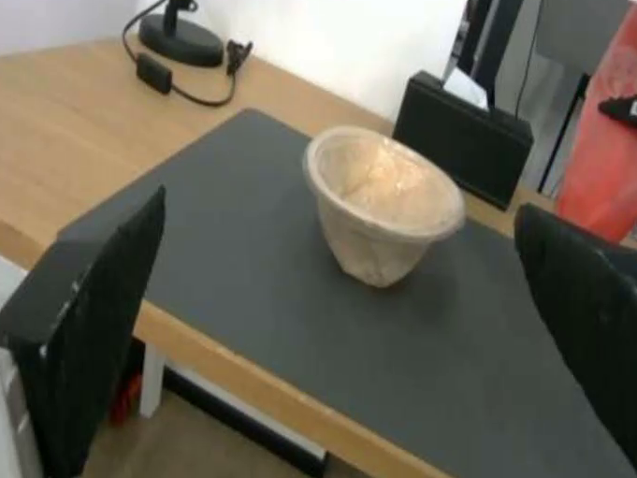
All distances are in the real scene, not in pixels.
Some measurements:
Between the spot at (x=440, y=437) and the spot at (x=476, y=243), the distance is 29 cm.
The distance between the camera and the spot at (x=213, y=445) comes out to 121 cm.
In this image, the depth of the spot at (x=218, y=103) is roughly 64 cm.
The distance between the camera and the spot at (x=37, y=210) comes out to 36 cm.
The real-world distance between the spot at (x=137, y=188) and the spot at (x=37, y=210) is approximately 8 cm.
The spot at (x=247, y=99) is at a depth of 71 cm.
